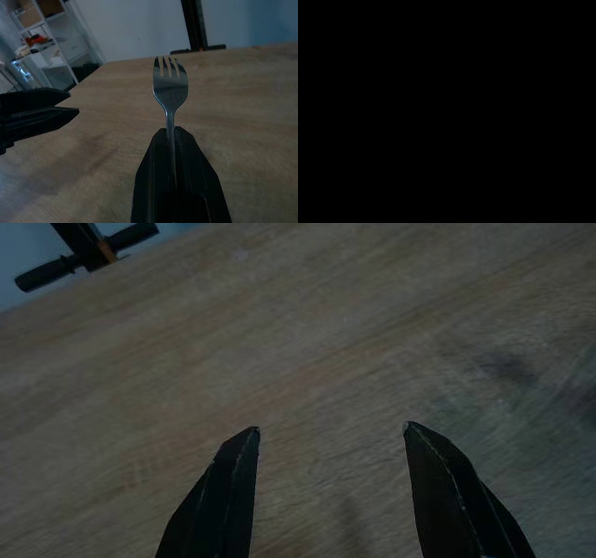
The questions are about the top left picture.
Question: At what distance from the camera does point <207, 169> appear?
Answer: It's 7.1 centimetres away.

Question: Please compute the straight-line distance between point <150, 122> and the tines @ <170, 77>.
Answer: Looks like 15.1 centimetres.

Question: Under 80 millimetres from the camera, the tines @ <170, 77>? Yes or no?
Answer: No

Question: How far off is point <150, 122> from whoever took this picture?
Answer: Depth: 27.1 centimetres.

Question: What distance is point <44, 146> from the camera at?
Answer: I'd estimate 32.8 centimetres.

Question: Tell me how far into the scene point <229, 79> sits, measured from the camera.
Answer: Somewhere near 28.4 centimetres.

